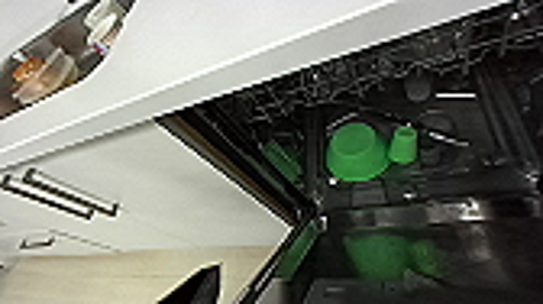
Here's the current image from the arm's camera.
Quick check: width of the green bowl near (357, 160)? A rough figure will do.
About 17 cm, judging by the image.

Along the viewing direction, how far away is the green bowl near (357, 160)? A rough figure will do.
Looks like 88 cm.

